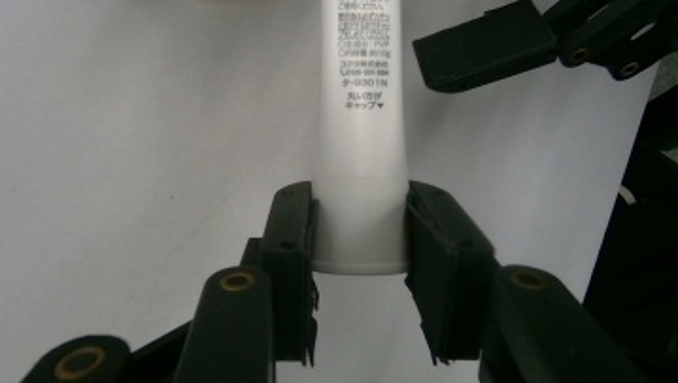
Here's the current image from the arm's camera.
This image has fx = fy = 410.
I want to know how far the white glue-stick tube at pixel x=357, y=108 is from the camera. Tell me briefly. 8.1 centimeters, roughly.
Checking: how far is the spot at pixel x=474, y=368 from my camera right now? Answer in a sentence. The depth is 17.7 centimeters.
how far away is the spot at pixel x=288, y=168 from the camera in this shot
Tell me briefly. Looks like 17.5 centimeters.
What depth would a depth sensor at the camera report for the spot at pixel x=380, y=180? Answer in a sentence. The depth is 8.1 centimeters.
